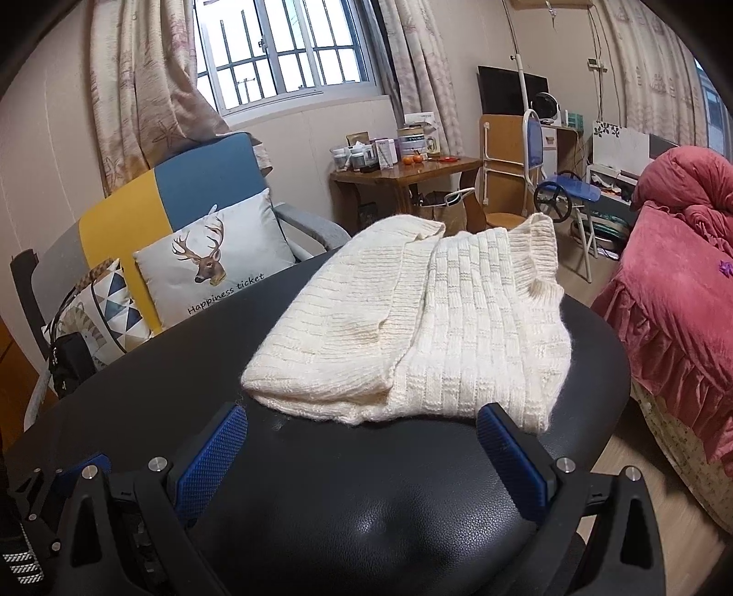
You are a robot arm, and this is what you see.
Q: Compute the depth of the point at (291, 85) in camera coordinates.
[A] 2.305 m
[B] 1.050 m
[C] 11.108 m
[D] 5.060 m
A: [B]
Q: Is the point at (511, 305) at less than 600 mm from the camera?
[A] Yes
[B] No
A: [A]
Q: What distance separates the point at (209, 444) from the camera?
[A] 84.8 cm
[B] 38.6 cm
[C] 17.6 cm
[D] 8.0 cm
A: [D]
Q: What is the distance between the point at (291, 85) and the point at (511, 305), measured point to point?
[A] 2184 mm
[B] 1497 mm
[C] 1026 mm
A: [B]
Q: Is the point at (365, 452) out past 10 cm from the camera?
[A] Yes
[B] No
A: [A]
